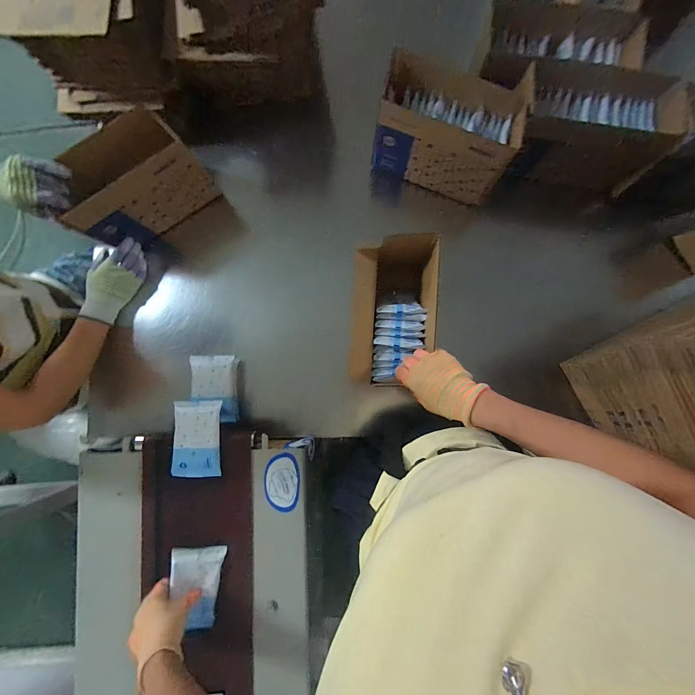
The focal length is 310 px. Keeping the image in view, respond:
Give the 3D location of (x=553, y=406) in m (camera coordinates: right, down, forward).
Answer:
(0.454, 0.129, 0.693)

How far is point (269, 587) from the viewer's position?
21.98 inches

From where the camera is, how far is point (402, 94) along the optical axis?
557 millimetres

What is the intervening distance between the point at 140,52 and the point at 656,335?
3.058 feet

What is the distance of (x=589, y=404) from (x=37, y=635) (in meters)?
1.643

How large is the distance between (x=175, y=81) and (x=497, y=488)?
2.623 ft

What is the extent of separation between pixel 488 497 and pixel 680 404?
1.396 ft

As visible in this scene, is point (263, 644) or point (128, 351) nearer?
point (263, 644)

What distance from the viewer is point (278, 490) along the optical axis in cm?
56.3

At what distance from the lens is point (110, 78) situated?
550mm

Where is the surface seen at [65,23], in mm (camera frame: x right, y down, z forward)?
(-440, -506, 492)

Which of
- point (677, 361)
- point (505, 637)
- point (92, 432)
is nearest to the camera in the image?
point (505, 637)

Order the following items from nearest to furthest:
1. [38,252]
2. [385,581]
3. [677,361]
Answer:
[385,581], [677,361], [38,252]

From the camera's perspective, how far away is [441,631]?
0.164 metres

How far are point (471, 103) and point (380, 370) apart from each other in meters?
0.487

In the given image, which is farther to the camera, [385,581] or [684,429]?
[684,429]

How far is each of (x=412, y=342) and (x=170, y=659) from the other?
1.800ft

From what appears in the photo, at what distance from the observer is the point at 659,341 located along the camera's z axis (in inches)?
17.21

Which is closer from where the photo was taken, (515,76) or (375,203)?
(515,76)

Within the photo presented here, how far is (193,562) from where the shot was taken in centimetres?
53.7

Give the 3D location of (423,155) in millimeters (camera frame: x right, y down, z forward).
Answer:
(142, -358, 586)

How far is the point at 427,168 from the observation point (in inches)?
24.07

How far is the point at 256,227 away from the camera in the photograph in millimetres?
760
